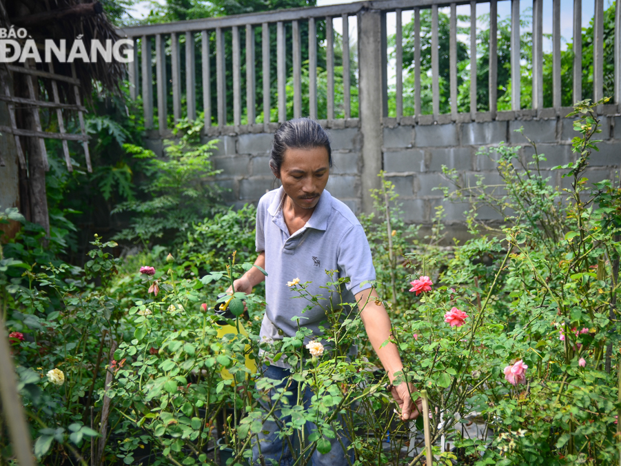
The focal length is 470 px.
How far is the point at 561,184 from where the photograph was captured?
168 inches

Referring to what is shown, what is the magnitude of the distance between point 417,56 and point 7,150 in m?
3.60

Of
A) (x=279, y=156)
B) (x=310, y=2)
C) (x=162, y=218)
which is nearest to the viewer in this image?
(x=279, y=156)

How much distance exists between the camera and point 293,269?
211cm

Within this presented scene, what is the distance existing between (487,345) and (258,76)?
359 inches

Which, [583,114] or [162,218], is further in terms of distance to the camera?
[162,218]

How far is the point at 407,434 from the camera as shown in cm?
235

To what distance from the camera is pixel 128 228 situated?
5460mm

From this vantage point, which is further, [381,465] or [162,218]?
[162,218]

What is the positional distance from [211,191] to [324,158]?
3.34m

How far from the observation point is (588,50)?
16.8ft

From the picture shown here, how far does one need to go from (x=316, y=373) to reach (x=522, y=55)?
960 centimetres

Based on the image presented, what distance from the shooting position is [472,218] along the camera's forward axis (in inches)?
150

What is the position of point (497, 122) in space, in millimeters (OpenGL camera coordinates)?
(1770, 1049, -4413)

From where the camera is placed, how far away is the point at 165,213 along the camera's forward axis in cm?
529

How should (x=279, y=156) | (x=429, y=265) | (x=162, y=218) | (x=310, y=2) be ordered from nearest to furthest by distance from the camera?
(x=279, y=156)
(x=429, y=265)
(x=162, y=218)
(x=310, y=2)

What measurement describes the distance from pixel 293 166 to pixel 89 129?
13.4 ft

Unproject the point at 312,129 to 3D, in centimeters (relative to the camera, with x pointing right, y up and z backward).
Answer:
(1, 44, -200)

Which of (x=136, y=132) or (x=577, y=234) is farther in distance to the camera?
(x=136, y=132)

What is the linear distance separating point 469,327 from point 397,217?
275cm

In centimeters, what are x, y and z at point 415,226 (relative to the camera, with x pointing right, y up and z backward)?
(105, 7, -463)

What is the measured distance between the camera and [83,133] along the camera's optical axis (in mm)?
3906

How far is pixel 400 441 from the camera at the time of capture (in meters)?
1.65
